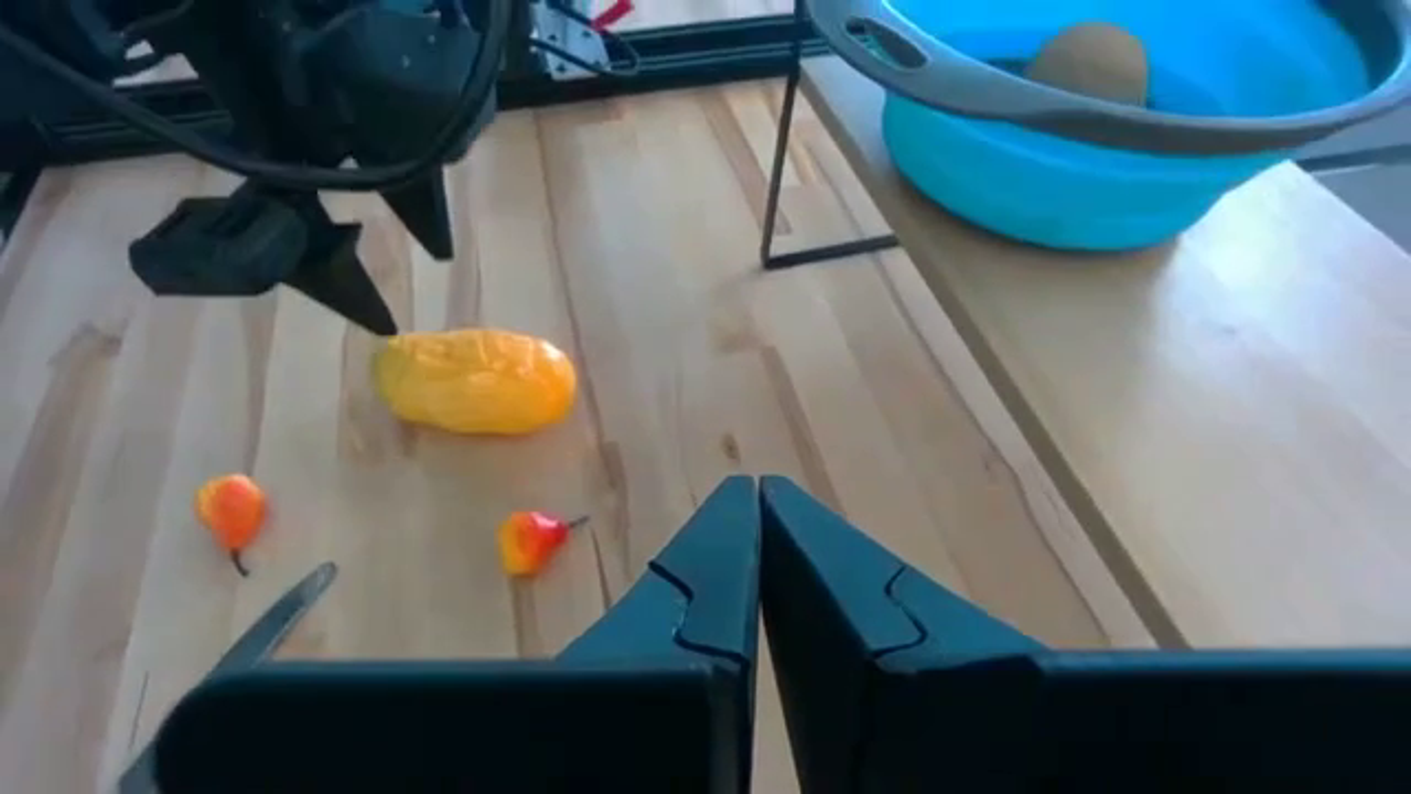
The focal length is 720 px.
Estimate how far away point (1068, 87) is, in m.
0.30
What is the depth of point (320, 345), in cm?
44.5
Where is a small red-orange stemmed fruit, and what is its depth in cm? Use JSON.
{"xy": [228, 497], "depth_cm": 35.3}
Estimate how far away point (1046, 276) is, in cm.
27.9
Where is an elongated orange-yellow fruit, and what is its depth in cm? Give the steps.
Pixel: (472, 378)
Opposite edges: (375, 381), (576, 381)
Size in pixels = 576 - 375 = 201 px
Actual size: about 10.6 cm
Distance from the camera = focal length * actual size / size in pixels = 720 * 10.6 / 201 = 38.0 cm
